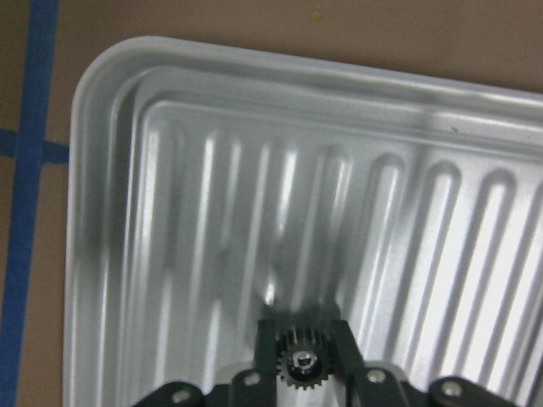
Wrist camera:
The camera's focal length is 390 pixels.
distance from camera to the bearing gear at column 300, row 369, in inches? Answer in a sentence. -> In camera coordinates, the bearing gear at column 300, row 369 has a depth of 5.7 in.
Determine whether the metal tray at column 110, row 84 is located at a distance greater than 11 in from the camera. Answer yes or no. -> no
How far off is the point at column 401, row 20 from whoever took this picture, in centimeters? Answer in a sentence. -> The camera sees the point at column 401, row 20 at a depth of 13.4 cm.
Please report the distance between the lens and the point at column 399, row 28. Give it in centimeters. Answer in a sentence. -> The range from the camera to the point at column 399, row 28 is 13.4 cm.
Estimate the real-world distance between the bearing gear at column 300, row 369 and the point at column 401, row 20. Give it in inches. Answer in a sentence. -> The direct distance between the bearing gear at column 300, row 369 and the point at column 401, row 20 works out to 5.0 in.
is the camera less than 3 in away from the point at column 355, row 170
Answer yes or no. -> no
